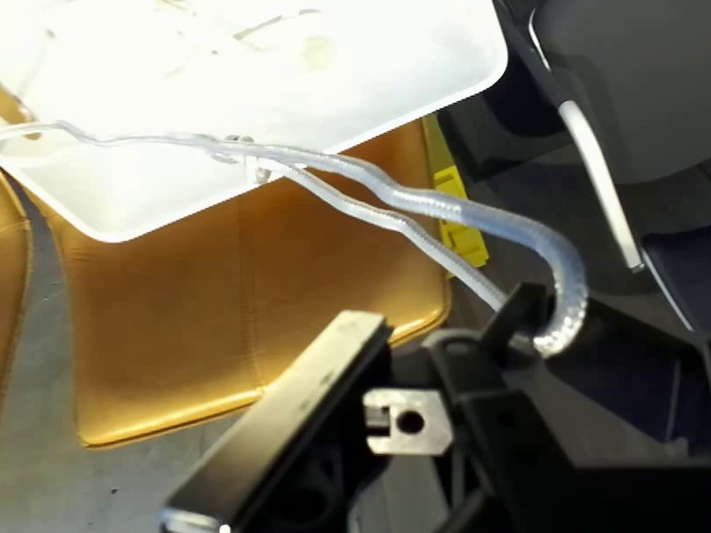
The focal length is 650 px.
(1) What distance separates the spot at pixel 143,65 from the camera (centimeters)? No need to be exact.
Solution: about 62 cm
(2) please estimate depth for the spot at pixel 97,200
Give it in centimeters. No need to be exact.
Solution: about 59 cm
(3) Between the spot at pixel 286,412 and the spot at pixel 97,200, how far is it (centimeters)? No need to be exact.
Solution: about 53 cm
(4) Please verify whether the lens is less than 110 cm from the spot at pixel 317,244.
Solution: yes
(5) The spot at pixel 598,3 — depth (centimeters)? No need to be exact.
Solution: about 90 cm
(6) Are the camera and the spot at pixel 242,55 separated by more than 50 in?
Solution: no
